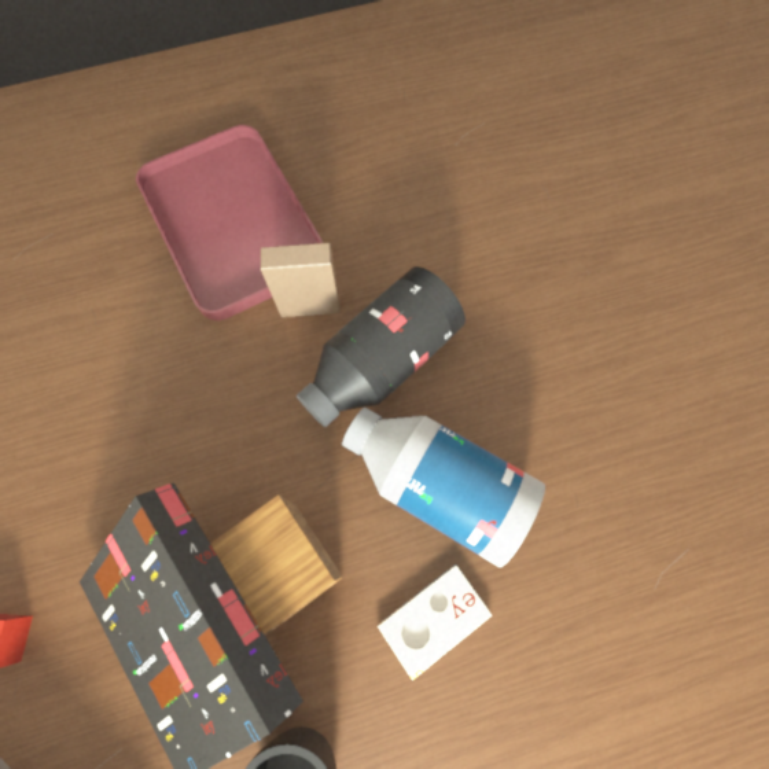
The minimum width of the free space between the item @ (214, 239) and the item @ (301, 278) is 0.5 centimetres.
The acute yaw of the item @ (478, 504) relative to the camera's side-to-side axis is 31°.
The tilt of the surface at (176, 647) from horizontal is 44°.
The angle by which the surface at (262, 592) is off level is 0°.
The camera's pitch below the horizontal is 72°.
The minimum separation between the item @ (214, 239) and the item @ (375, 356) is 6.4 centimetres.
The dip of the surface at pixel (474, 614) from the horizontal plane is 0°.
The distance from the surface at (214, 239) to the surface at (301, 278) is 12.4 centimetres.
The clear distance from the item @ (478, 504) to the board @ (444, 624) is 1.7 centimetres.
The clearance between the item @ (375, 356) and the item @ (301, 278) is 2.4 centimetres.
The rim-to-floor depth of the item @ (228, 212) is 1.2 centimetres.
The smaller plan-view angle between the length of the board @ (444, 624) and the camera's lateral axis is 35°.
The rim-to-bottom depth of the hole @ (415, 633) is 0.6 centimetres.
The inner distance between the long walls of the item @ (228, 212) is 10.9 centimetres.
